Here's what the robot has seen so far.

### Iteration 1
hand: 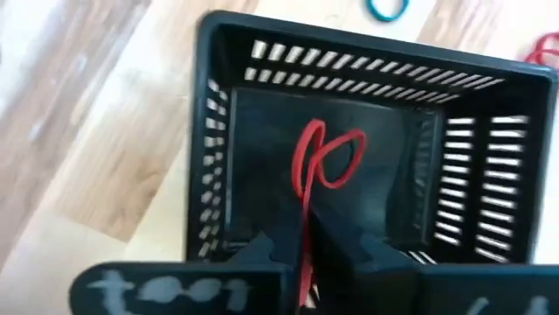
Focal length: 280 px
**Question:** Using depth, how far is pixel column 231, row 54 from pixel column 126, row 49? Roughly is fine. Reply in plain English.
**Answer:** The straight-line distance between pixel column 231, row 54 and pixel column 126, row 49 is 6 cm.

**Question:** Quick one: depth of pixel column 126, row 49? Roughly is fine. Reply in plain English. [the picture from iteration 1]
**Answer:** Pixel column 126, row 49 appears at a camera distance of 13 cm.


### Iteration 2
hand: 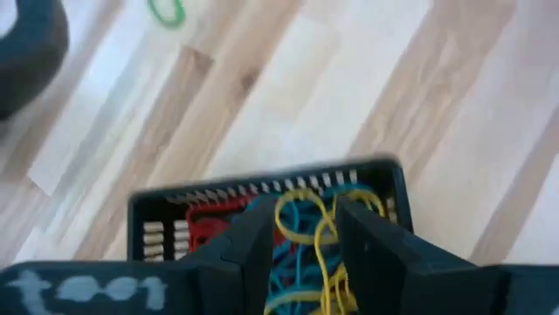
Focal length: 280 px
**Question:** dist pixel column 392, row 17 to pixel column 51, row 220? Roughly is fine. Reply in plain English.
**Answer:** Straight-line distance, pixel column 392, row 17 to pixel column 51, row 220: 33 cm.

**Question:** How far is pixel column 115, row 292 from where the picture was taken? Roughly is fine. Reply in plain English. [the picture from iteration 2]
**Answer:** The distance between the lens and pixel column 115, row 292 is 4 cm.

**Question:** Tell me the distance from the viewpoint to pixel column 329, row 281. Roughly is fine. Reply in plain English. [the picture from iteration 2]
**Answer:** Measured from the camera, pixel column 329, row 281 is 16 cm away.

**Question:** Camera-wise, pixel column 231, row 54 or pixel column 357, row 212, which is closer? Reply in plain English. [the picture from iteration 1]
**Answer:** Between pixel column 231, row 54 and pixel column 357, row 212, the one more in the foreground is pixel column 231, row 54.

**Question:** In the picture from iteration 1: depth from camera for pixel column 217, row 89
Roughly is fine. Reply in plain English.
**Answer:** Looking through the camera, pixel column 217, row 89 is about 11 cm away.

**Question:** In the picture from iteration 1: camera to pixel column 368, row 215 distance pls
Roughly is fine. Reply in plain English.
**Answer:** Relative to the camera, pixel column 368, row 215 sits at a depth of 17 cm.

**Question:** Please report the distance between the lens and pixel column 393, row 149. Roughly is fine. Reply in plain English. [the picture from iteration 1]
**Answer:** The camera is separated from pixel column 393, row 149 by 17 cm.

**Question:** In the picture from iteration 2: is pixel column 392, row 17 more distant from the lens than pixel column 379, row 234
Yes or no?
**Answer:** Yes

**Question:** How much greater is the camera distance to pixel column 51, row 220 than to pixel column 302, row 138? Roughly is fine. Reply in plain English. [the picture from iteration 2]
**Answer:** The camera's distance to pixel column 51, row 220 is greater than its distance to pixel column 302, row 138 by 6 cm.

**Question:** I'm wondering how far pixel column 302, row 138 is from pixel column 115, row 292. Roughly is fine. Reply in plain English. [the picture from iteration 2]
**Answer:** As the crow flies, pixel column 115, row 292 to pixel column 302, row 138 is 17 cm.

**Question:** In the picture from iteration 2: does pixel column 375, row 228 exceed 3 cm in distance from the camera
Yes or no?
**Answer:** Yes

